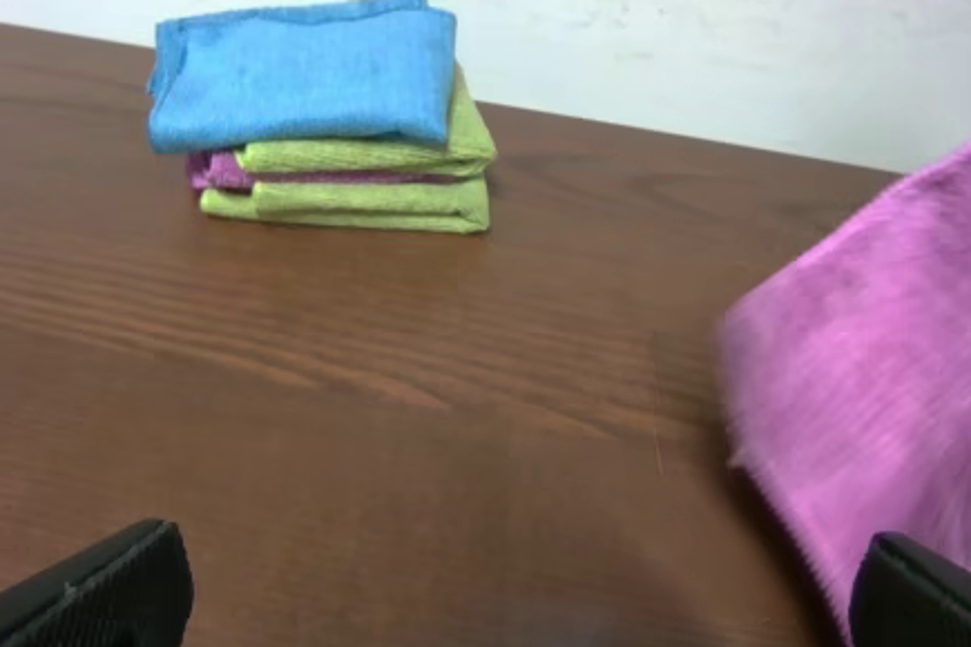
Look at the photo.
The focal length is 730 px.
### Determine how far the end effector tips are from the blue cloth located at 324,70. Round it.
0.37 meters

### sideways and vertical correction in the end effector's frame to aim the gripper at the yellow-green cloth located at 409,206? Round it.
left by 0.06 meters; down by 0.06 meters

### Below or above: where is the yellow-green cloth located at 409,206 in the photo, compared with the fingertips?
above

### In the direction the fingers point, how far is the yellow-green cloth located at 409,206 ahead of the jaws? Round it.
0.34 meters

